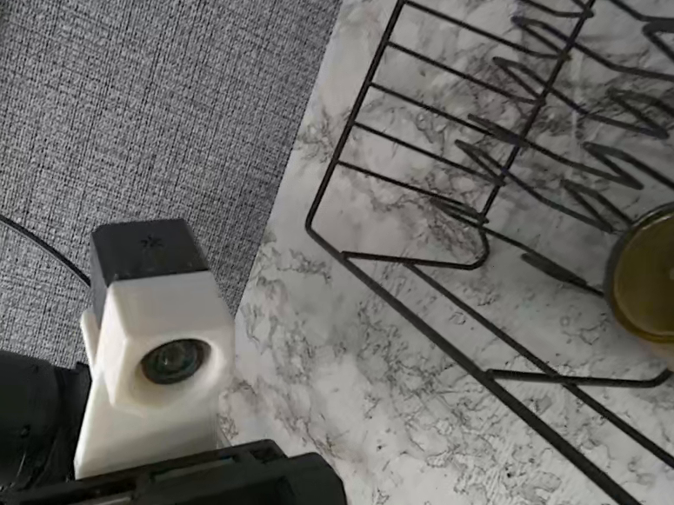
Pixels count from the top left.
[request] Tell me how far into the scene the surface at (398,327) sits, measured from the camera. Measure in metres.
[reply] Approx. 0.500 metres
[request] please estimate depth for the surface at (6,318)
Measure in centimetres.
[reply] Approx. 68.5 centimetres
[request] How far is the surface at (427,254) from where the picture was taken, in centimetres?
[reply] Approx. 49.6 centimetres
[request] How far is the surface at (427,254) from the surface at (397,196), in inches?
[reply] Approx. 2.9 inches
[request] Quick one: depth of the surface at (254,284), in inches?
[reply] Approx. 29.2 inches
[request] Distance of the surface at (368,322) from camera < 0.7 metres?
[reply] Yes
